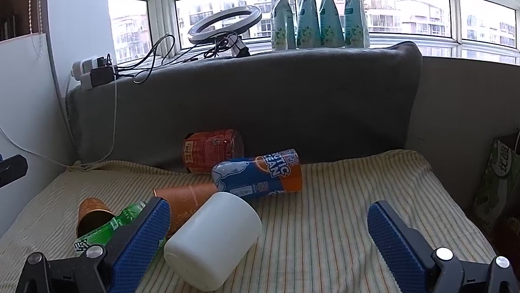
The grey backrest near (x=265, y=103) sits eighteen inches from the camera.
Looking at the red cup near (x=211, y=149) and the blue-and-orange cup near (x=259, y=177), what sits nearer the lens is the blue-and-orange cup.
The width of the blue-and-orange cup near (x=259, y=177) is two inches.
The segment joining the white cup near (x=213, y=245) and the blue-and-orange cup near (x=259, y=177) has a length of five inches.
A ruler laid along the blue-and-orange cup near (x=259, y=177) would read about five inches.
